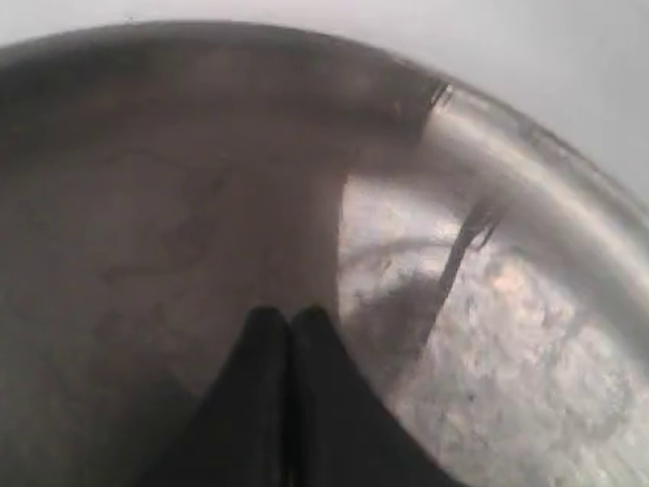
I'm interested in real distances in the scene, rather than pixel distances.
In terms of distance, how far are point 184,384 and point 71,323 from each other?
22 millimetres

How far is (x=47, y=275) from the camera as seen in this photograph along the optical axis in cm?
12.8

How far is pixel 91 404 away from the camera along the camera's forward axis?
0.407ft

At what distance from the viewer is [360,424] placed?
0.280 feet

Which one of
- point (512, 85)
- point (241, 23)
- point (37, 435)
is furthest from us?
point (512, 85)

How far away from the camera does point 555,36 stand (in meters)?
0.23

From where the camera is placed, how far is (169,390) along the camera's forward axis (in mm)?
131

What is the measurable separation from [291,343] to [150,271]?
0.04 metres

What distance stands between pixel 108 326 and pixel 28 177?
3.0cm

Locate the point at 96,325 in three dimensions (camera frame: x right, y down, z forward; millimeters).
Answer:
(-39, 14, 129)

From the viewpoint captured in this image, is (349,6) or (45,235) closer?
(45,235)

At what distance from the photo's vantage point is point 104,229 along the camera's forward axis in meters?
0.14

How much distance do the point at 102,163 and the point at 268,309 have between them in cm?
4.8

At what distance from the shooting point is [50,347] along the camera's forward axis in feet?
0.41

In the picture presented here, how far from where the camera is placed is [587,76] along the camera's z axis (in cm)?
23.1

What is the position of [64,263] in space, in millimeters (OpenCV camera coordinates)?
(-45, 3, 130)

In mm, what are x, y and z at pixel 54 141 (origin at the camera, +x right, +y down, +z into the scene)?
(-50, -19, 137)

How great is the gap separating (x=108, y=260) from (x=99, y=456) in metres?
0.03

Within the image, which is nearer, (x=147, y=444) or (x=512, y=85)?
(x=147, y=444)

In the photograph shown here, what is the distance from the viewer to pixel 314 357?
9.9 centimetres

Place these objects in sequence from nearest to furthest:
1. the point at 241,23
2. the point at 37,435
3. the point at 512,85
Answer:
the point at 37,435 < the point at 241,23 < the point at 512,85

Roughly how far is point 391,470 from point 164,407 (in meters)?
0.06
